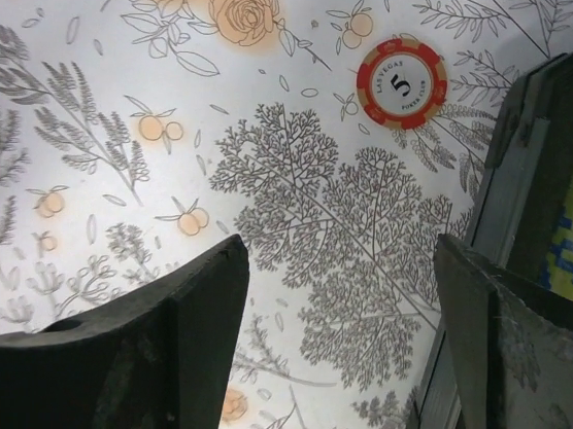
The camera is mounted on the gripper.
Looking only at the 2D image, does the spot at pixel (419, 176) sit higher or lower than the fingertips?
Higher
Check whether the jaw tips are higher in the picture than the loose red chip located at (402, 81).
No
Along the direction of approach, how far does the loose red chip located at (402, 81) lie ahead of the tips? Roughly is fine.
~8 centimetres
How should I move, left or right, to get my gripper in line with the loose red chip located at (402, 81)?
Right
